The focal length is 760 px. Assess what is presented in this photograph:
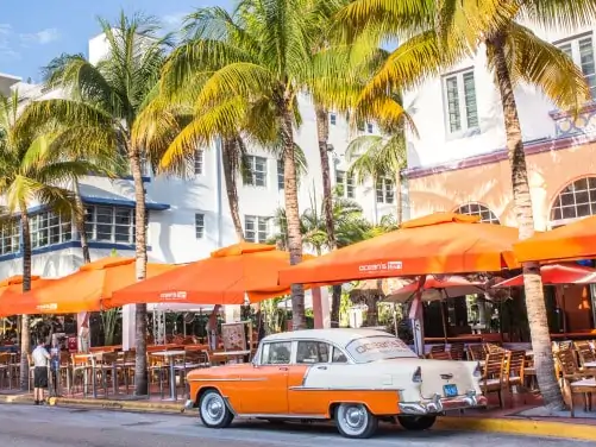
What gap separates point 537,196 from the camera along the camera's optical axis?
1916 cm

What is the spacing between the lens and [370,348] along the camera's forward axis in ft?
37.2

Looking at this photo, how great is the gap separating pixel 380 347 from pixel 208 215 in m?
24.5

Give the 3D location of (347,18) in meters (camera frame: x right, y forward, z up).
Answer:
(0.87, 13.28, 3.59)

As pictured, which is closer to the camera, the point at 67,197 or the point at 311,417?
the point at 311,417

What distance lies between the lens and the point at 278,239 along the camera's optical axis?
3568 cm

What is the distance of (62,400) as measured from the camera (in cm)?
1902

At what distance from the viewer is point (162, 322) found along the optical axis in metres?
32.1

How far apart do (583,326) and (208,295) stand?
10218mm

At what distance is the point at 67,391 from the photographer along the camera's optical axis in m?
21.0

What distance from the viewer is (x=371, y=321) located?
23.1 meters

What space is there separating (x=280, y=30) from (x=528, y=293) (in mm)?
7317

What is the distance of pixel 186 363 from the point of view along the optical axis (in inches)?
694

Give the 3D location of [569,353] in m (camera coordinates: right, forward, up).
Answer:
(4.40, 12.34, -2.11)

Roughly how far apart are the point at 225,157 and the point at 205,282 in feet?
31.9

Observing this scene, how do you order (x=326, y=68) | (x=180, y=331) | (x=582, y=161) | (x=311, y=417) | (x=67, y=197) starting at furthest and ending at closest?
(x=180, y=331)
(x=67, y=197)
(x=582, y=161)
(x=326, y=68)
(x=311, y=417)

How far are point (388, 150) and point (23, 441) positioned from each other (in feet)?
79.0

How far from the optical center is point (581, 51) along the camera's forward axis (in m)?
18.8

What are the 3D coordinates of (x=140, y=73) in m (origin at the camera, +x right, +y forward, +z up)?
(-4.04, 19.49, 3.87)

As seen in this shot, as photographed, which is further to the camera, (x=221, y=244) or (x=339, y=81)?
(x=221, y=244)

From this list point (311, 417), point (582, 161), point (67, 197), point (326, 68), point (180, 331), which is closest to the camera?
point (311, 417)

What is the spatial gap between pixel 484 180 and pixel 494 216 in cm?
100
